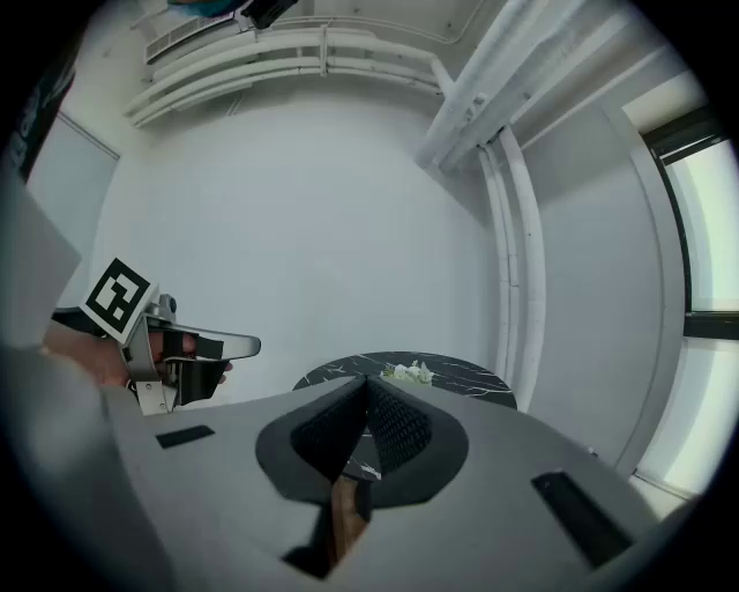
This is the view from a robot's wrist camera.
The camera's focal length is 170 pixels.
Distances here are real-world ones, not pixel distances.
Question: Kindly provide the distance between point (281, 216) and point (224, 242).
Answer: about 37.7 cm

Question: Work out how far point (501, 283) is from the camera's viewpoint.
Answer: about 79.6 cm

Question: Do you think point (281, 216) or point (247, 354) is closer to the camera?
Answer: point (247, 354)

